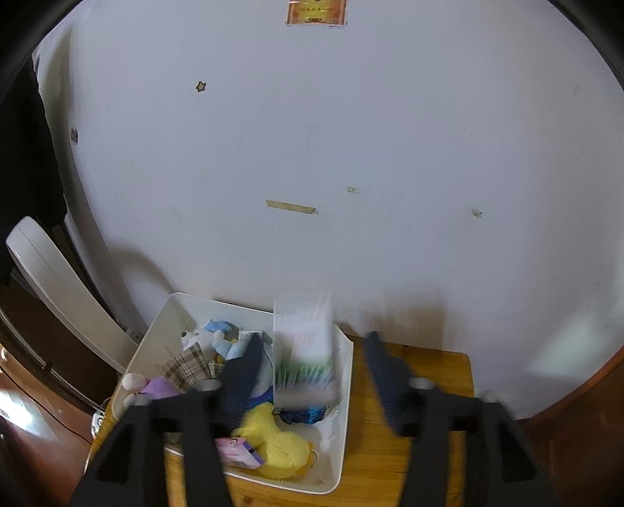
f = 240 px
In this image, which is closer: the spot at (228, 115) or the spot at (118, 220)?
Answer: The spot at (228, 115).
Which is farther out, the spot at (352, 338) or the spot at (460, 183)?
Answer: The spot at (352, 338).
Find out if the spot at (342, 416) is farther than 0.12 m from the camera
Write 1 for yes and 0 for no.
Answer: 1
From where the camera stands, is the spot at (247, 280) or the spot at (263, 197) closer?
Answer: The spot at (263, 197).
Q: distance between the spot at (228, 115) and the spot at (460, 183)?
Answer: Around 0.277 m.
